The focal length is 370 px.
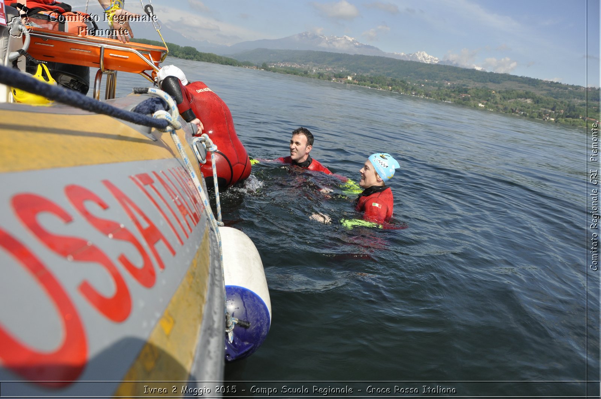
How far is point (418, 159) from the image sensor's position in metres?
10.9

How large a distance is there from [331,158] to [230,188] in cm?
455

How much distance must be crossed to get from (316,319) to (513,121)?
45450 mm

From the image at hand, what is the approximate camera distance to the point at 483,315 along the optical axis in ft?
11.6

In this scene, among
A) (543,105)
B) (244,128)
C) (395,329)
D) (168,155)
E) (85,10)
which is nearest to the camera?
(168,155)

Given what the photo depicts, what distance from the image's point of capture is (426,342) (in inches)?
120

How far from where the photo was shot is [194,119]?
444cm

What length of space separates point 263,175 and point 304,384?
173 inches

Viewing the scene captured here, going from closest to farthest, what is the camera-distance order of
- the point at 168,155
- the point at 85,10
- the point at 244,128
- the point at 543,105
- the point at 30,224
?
the point at 30,224, the point at 168,155, the point at 85,10, the point at 244,128, the point at 543,105

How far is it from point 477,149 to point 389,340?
1385cm

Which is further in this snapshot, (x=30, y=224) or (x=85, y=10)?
(x=85, y=10)

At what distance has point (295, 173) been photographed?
6.51 m

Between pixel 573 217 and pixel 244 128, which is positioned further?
pixel 244 128

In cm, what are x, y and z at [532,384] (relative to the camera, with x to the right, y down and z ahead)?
(174, 139, 275)

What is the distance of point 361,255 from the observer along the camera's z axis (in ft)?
14.0

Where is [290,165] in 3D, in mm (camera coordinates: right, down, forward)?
(-184, -624, 6754)

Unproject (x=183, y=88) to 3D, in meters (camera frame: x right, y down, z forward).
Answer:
(-1.37, -1.30, 4.28)

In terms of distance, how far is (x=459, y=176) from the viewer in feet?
30.9

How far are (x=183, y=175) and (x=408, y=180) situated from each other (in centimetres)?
693

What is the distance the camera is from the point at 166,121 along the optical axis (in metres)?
1.94

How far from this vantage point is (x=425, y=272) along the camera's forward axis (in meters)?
4.16

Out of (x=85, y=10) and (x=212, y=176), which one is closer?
(x=212, y=176)

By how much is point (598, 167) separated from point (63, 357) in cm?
2040
